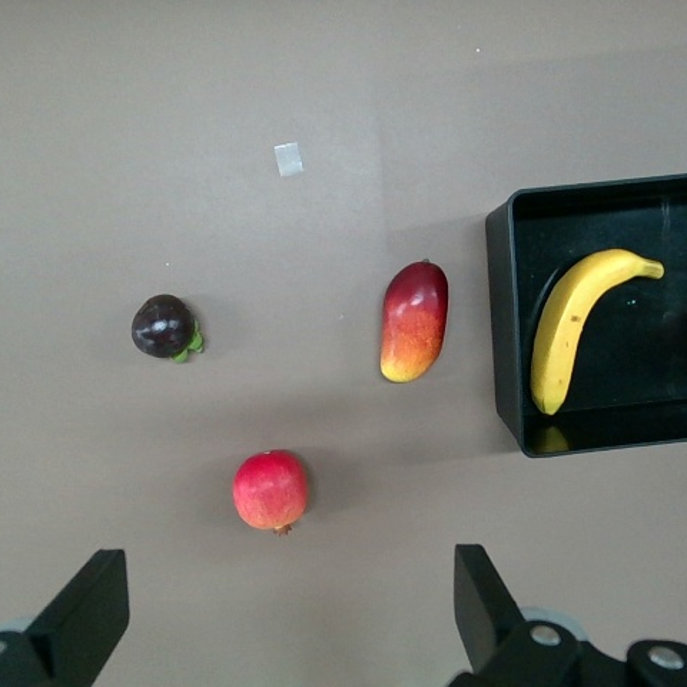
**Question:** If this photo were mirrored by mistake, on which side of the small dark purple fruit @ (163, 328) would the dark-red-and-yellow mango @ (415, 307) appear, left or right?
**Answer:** Left

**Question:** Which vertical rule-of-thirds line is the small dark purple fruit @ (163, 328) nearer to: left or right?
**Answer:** Left

